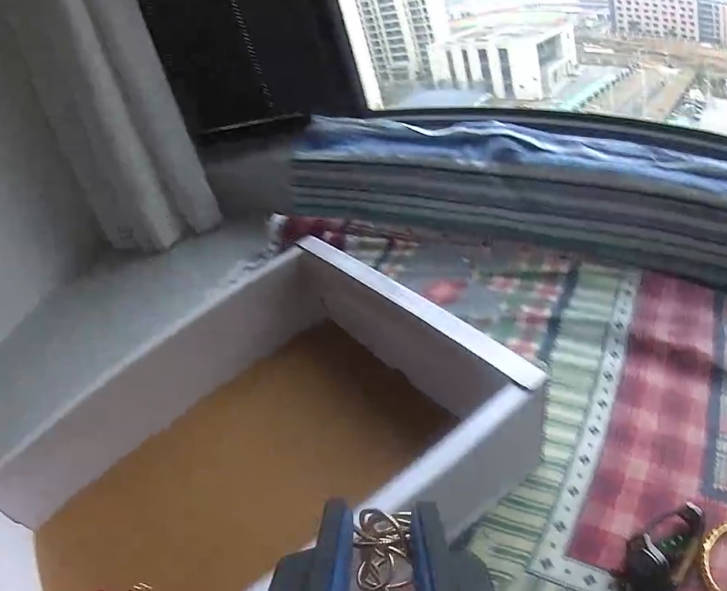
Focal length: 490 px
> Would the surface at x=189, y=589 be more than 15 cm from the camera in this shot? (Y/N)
Y
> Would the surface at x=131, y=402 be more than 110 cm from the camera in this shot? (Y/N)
N
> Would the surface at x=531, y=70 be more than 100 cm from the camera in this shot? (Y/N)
N
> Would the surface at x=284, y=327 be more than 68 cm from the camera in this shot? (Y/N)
N
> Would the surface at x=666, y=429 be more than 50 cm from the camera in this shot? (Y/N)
N
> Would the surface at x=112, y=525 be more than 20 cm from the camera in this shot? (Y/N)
Y
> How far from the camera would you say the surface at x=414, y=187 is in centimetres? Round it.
64
